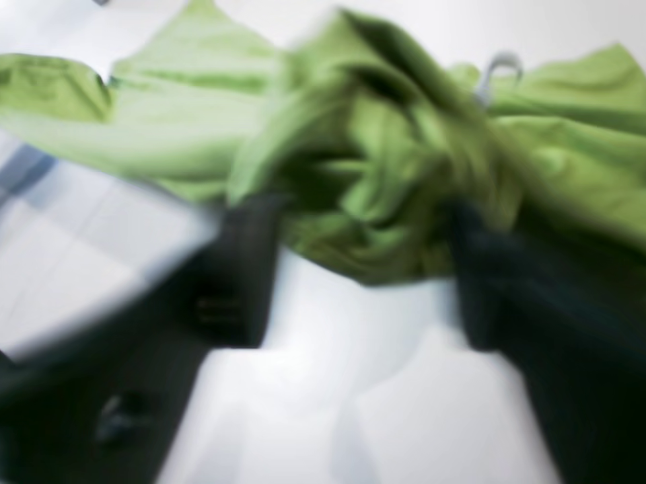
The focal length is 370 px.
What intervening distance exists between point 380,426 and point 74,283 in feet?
1.036

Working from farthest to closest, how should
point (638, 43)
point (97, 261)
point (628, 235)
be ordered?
1. point (97, 261)
2. point (638, 43)
3. point (628, 235)

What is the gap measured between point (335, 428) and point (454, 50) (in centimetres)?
30.2

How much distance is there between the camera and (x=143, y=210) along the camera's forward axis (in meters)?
0.370

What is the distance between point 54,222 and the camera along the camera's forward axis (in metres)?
0.420

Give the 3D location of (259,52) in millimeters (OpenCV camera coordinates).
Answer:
(-64, -196, 388)

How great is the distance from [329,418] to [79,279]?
281 mm

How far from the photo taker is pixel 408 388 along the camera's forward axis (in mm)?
218

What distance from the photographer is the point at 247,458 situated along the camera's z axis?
0.795 ft

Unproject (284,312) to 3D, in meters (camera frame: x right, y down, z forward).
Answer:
(-0.026, 0.051, 0.270)

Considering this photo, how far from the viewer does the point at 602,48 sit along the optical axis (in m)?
0.245

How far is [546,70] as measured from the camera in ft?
0.823

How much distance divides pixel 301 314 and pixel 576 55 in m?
0.276

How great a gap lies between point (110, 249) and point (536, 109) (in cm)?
37.6

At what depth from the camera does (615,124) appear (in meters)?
0.194

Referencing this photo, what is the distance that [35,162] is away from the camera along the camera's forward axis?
480 mm

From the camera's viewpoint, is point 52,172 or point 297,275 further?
point 52,172

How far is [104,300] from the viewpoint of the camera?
346 mm

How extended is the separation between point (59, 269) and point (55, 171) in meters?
0.137

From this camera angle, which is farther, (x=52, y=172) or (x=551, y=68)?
(x=52, y=172)

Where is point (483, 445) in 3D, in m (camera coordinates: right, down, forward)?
(0.087, 0.111, 0.192)

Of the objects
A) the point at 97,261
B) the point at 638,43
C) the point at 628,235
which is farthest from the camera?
the point at 97,261

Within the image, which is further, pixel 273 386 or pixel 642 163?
pixel 273 386
